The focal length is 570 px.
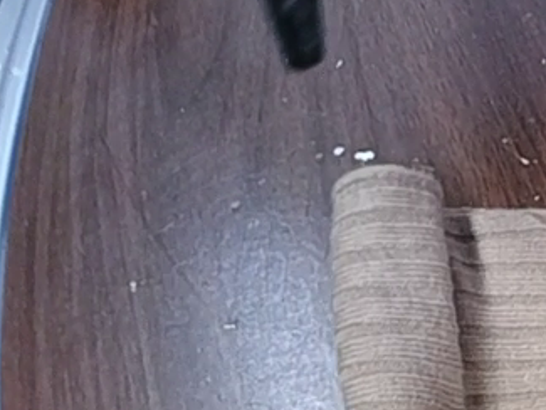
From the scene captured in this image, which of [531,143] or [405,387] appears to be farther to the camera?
[531,143]

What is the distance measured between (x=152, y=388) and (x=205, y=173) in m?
0.06

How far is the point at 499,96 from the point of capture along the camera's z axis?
0.418ft

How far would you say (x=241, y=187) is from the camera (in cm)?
14.9

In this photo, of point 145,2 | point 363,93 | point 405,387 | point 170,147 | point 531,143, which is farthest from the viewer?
point 145,2

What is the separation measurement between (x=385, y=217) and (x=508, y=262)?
0.03 metres

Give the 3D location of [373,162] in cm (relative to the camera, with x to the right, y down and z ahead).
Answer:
(2.4, -1.0, 13.5)

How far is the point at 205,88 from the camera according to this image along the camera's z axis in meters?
0.17

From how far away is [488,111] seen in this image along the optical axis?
0.13 metres

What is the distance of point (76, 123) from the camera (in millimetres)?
195

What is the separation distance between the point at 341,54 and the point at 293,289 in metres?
0.07

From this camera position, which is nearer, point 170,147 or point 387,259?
point 387,259

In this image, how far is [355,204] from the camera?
0.374 ft

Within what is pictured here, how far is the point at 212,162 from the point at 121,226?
3.3 centimetres

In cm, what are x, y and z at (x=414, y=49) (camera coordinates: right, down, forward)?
(3.7, -4.2, 14.5)

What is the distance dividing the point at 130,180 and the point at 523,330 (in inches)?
4.65

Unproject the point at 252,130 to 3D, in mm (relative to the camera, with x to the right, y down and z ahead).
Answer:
(-6, -20, 156)

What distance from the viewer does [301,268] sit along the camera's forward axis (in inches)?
5.17

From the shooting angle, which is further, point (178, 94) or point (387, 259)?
point (178, 94)

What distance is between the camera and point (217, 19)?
188 mm

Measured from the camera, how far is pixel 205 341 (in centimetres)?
13.3

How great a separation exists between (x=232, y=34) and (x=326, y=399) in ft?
0.39

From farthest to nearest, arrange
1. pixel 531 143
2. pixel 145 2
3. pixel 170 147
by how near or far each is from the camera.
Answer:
pixel 145 2 > pixel 170 147 > pixel 531 143
